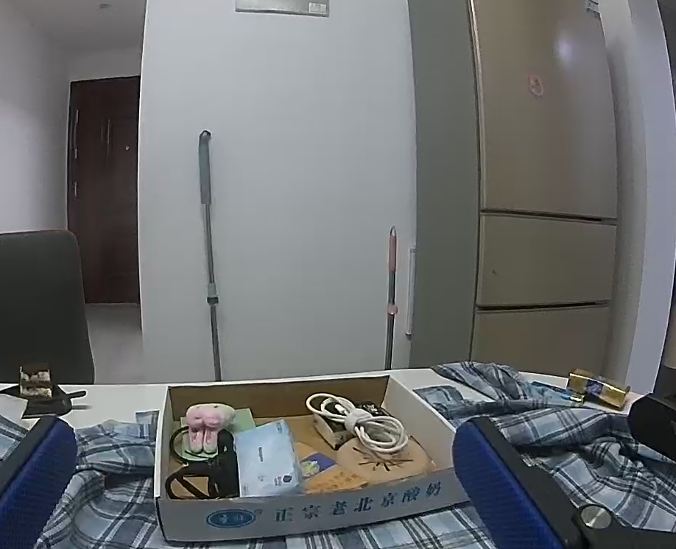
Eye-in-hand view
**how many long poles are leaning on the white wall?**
two poles

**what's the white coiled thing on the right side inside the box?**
it's a bundled-up white cable.

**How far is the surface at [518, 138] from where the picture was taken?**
109.3 cm.

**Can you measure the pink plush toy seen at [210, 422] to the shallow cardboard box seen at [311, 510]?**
13.5 cm.

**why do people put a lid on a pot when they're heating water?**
it traps the heat so the water boils faster.

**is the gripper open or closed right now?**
it's open, with the two blue-padded fingers spread well apart.

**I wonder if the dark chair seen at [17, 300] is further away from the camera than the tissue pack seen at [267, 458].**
Yes.

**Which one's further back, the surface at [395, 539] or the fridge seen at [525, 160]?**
The fridge seen at [525, 160].

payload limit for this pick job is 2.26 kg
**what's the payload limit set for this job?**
2.26 kg

